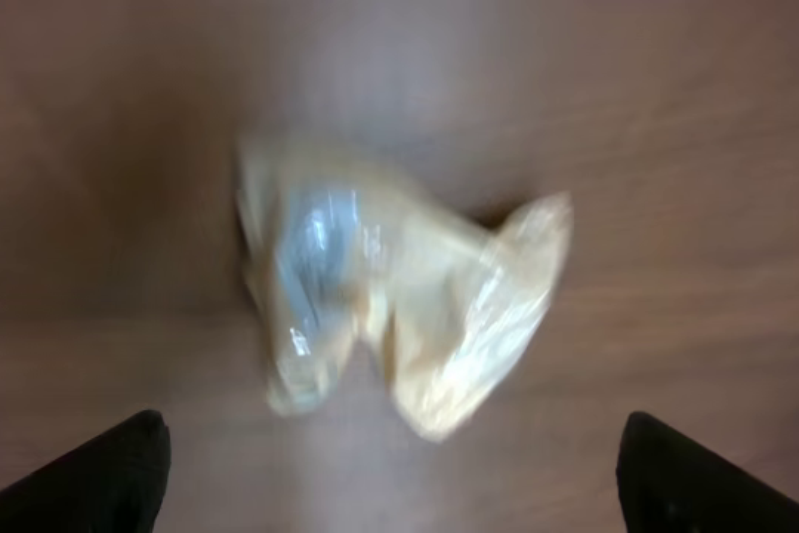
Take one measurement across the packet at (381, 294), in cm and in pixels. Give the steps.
Real size ≈ 17.7 cm
Edge pixels: (241, 261), (536, 331)
Size in pixels = √((536 - 241)² + (331 - 261)²) = 303 px
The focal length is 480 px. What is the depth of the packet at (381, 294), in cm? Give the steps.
Depth = focal length · real size / size in pixels = 480 · 17.7 / 303 = 28.0 cm
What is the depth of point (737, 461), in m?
0.400
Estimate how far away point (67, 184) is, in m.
0.255
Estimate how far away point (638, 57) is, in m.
0.293
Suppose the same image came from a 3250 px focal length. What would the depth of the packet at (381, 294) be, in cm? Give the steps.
Depth = focal length · real size / size in pixels = 3250 · 17.7 / 303 = 189.9 cm
